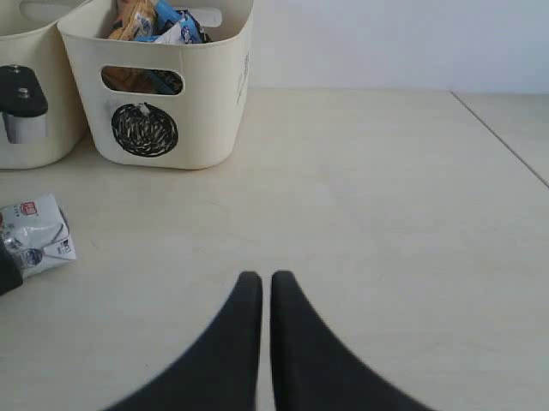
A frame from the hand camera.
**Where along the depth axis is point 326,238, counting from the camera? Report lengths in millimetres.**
397

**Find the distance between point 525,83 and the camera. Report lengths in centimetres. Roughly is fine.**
70

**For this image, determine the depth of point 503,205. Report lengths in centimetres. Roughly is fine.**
46

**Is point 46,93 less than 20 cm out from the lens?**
No.

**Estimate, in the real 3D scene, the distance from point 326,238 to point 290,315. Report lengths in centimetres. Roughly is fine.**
31

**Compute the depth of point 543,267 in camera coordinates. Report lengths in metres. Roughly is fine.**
0.38

